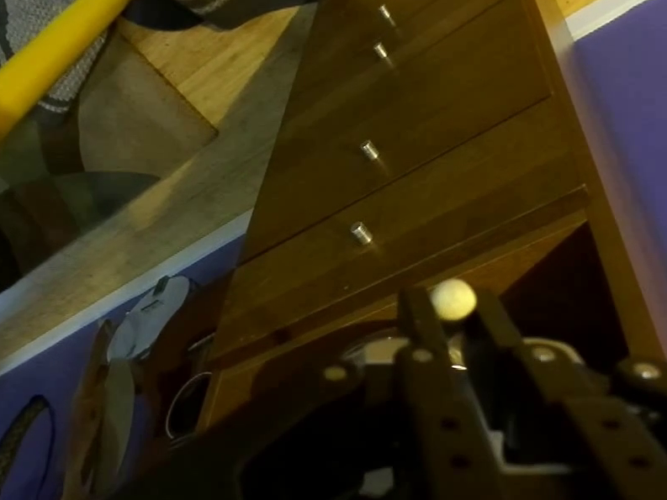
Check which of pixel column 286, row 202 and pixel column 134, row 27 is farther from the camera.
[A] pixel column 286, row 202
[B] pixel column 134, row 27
[B] pixel column 134, row 27

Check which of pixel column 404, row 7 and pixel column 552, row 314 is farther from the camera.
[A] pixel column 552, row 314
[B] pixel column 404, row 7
[B] pixel column 404, row 7

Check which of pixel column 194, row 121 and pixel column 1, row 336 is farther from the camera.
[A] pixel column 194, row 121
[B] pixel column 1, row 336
[B] pixel column 1, row 336

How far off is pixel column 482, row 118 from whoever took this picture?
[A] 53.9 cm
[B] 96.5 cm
[A] 53.9 cm

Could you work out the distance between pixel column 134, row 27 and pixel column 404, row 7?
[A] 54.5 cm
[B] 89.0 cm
[B] 89.0 cm

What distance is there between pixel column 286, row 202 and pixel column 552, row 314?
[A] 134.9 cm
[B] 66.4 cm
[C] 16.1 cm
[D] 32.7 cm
[D] 32.7 cm

